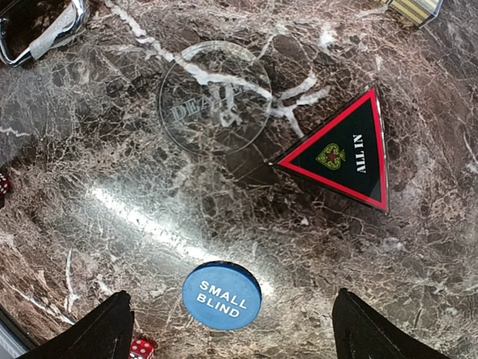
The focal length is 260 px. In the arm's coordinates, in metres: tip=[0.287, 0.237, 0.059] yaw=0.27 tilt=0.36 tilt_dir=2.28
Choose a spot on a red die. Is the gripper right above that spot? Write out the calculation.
Red die: pixel (142, 348)
Where the gripper would land: (246, 261)
Gap right in the image ~ -0.076 m
Gap up in the image ~ -0.081 m
Image right, in the arm's axes = (cos(yaw), sin(yaw)) = (cos(0.27), sin(0.27)) = (0.964, 0.267)
Image up, in the arm's axes = (-sin(yaw), cos(yaw)) = (-0.267, 0.964)
Move = gap right * image right + gap up * image up = -0.076 * (0.964, 0.267) + (-0.081) * (-0.267, 0.964) = (-0.052, -0.098) m
Target = tip + move = (0.287, 0.237) + (-0.052, -0.098) = (0.235, 0.139) m
Distance to move = sqrt((-0.052)**2 + (-0.098)**2) = 0.111 m
Lined up (within 0.02 m)? 0.111 >= 0.02, so no
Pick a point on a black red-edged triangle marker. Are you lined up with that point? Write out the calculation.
Black red-edged triangle marker: pixel (340, 156)
Where the gripper would land: (246, 261)
Gap right in the image ~ 0.046 m
Gap up in the image ~ 0.060 m
Image right, in the arm's axes = (cos(yaw), sin(yaw)) = (cos(0.27), sin(0.27)) = (0.964, 0.267)
Image up, in the arm's axes = (-sin(yaw), cos(yaw)) = (-0.267, 0.964)
Move = gap right * image right + gap up * image up = 0.046 * (0.964, 0.267) + 0.060 * (-0.267, 0.964) = (0.028, 0.070) m
Target = tip + move = (0.287, 0.237) + (0.028, 0.070) = (0.315, 0.307) m
Distance to move = sqrt(0.028**2 + 0.070**2) = 0.075 m
Lined up (within 0.02 m)? 0.075 >= 0.02, so no
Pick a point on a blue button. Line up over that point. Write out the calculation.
Blue button: pixel (221, 293)
Where the gripper would land: (246, 261)
Gap right in the image ~ -0.014 m
Gap up in the image ~ -0.021 m
Image right, in the arm's axes = (cos(yaw), sin(yaw)) = (cos(0.27), sin(0.27)) = (0.964, 0.267)
Image up, in the arm's axes = (-sin(yaw), cos(yaw)) = (-0.267, 0.964)
Move = gap right * image right + gap up * image up = -0.014 * (0.964, 0.267) + (-0.021) * (-0.267, 0.964) = (-0.008, -0.024) m
Target = tip + move = (0.287, 0.237) + (-0.008, -0.024) = (0.279, 0.213) m
Distance to move = sqrt((-0.008)**2 + (-0.024)**2) = 0.025 m
Already lined up (within 0.02 m)? 0.025 >= 0.02, so no
